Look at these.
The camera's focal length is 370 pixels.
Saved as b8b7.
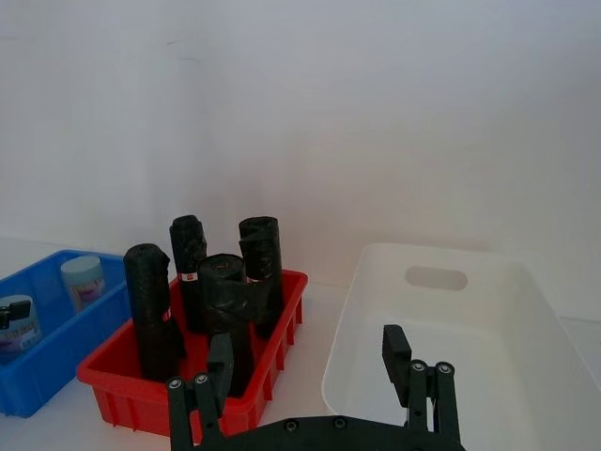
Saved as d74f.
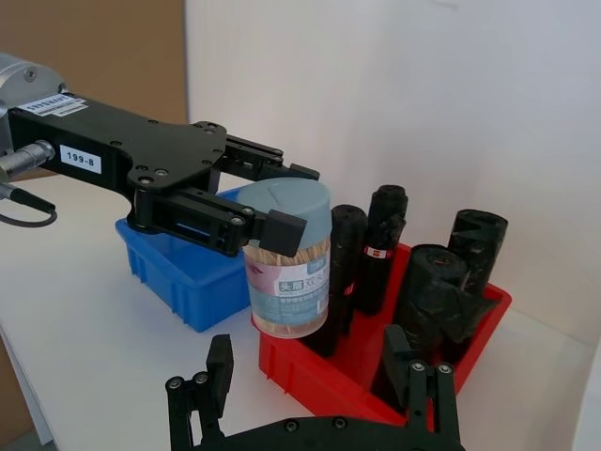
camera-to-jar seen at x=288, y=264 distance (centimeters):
18
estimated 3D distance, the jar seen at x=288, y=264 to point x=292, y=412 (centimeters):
21
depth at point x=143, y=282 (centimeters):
46
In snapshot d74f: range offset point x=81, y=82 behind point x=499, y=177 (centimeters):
23
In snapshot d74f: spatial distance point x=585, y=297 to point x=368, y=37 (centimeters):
44
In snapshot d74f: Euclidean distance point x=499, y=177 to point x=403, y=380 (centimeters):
41
